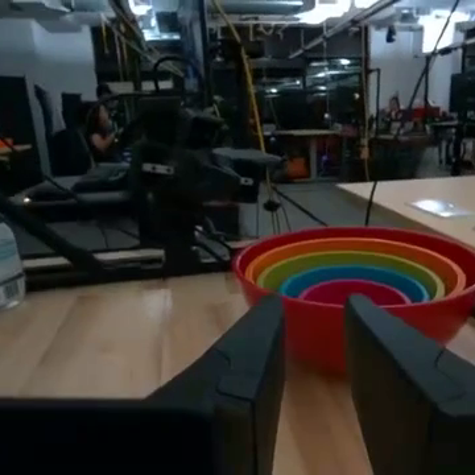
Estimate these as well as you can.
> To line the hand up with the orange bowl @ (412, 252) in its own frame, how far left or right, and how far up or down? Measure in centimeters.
It's 15.4cm to the right and 13.4cm down.
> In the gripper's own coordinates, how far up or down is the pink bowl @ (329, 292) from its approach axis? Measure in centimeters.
Move the gripper 17.3cm down.
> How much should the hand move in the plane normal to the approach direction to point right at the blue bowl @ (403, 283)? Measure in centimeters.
Shift 13.4cm to the right and 15.3cm down.
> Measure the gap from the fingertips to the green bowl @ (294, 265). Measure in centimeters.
41.2cm from the fingertips.
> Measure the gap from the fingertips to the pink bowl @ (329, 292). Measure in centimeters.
38.8cm from the fingertips.
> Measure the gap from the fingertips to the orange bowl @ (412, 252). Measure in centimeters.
42.0cm from the fingertips.
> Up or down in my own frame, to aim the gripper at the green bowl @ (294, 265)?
Move down.
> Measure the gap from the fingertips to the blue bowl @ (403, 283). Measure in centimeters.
38.5cm from the fingertips.
